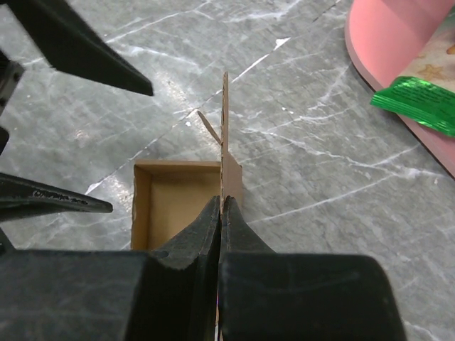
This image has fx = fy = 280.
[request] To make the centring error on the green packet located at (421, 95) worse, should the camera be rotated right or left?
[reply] left
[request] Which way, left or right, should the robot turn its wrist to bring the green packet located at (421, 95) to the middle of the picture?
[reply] right
